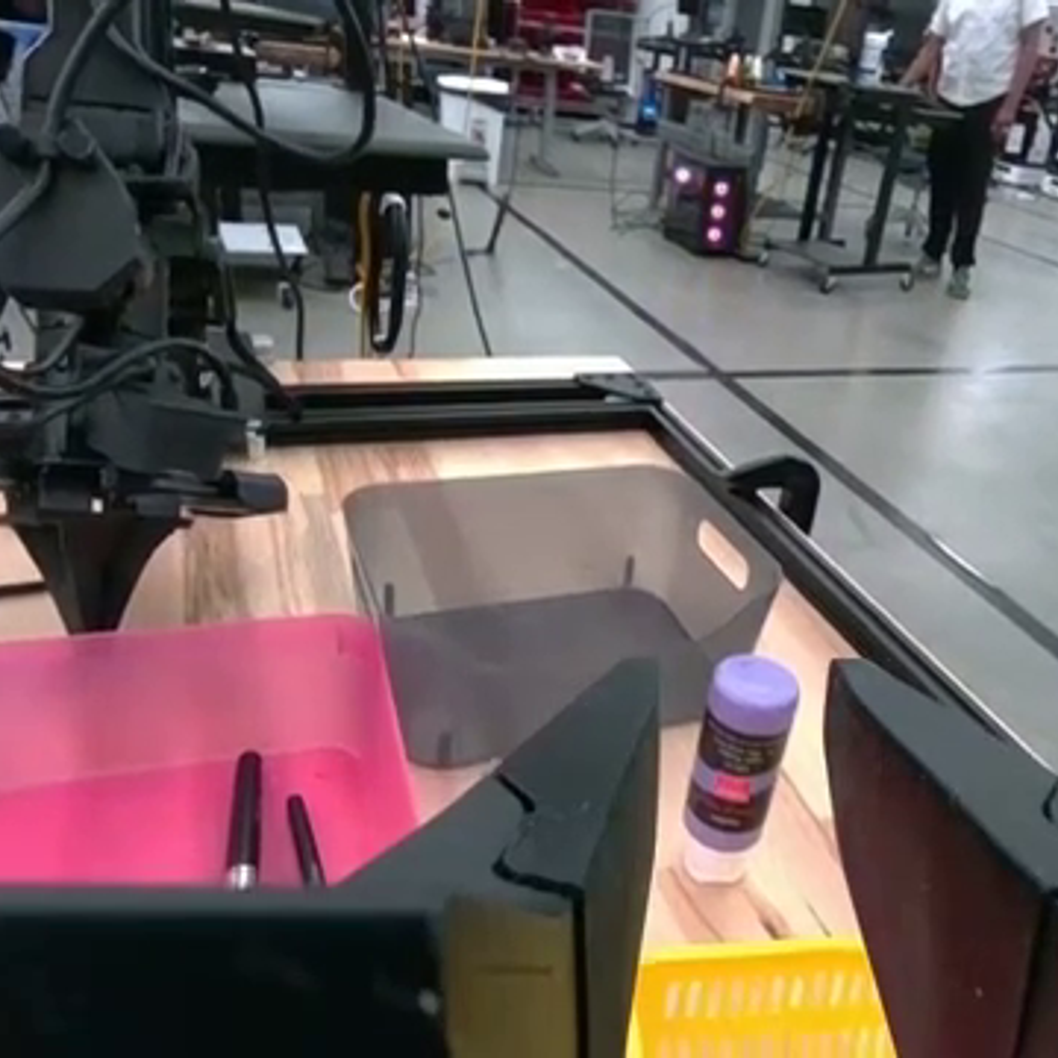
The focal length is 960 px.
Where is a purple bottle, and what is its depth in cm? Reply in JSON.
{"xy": [756, 689], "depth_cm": 35.9}
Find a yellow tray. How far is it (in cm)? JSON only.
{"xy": [777, 997], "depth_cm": 31.1}
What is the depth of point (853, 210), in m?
5.594
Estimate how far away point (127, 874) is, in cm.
36.1
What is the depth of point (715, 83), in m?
5.260
